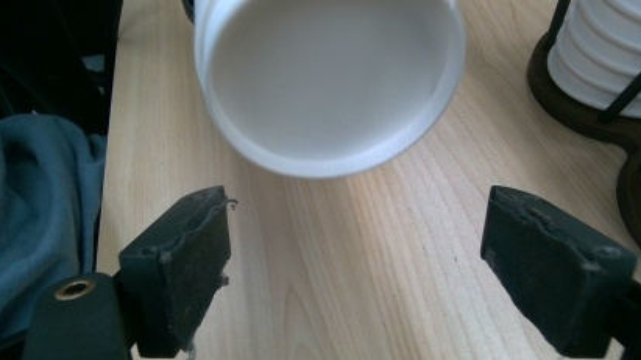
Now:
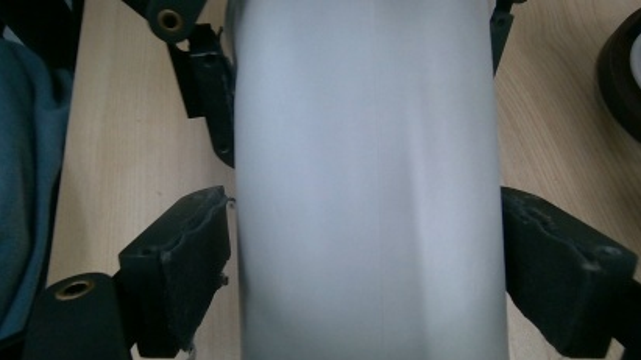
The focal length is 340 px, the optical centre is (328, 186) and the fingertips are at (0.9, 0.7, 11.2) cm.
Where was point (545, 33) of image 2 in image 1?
[483, 55]
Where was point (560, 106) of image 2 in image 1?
[502, 109]
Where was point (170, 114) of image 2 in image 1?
[187, 153]
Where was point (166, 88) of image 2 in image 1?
[182, 134]
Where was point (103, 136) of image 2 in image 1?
[134, 178]
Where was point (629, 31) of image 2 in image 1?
[544, 46]
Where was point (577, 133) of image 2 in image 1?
[518, 127]
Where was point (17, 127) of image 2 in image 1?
[67, 177]
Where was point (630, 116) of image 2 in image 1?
[556, 108]
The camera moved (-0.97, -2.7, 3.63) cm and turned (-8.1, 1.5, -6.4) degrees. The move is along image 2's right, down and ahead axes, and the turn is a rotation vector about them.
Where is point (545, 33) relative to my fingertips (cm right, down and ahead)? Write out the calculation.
Match in image 1: (483, 55)
Lens distortion: small
Without the rotation = (483, 55) rotated by (8.1, -1.5, 6.4) degrees = (499, 18)
Disparity in x = 499 - 545 = -46 px
Pixels from centre = 499 - 328 = 171 px
Depth = (focal length * move right - pixels from centre * move ahead) / disparity = (340 * (-0.97) - 171 * 3.63) / (-46) = (-329.8 - 620.73) / (-46) = -950.53 / (-46) = 20.7 cm
Right of the camera = (x - centre x) * depth / focal length = (545 - 328) * 20.7 / 340 = 13.2 cm
Down from the camera = (y - centre y) * depth / focal length = (33 - 186) * 20.7 / 340 = -9.3 cm
From the fingertips = (right, down, depth) - fingertips = (13.2, -9.3, 20.7) - (0.9, 0.7, 11.2) = (12.3, -10.0, 9.5) cm
Between the fingers? no
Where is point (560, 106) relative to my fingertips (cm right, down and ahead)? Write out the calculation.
Match in image 1: (502, 109)
Lens distortion: small
Without the rotation = (502, 109) rotated by (8.1, -1.5, 6.4) degrees = (508, 78)
Disparity in x = 508 - 560 = -52 px
Pixels from centre = 508 - 328 = 180 px
Depth = (focal length * move right - pixels from centre * move ahead) / disparity = (340 * (-0.97) - 180 * 3.63) / (-52) = (-329.8 - 653.4) / (-52) = -983.2 / (-52) = 18.9 cm
Right of the camera: about 13.1 cm
Down from the camera: about -4.5 cm
From the fingertips = (right, down, depth) - fingertips = (13.1, -4.5, 18.9) - (0.9, 0.7, 11.2) = (12.2, -5.2, 7.7) cm
Between the fingers? no
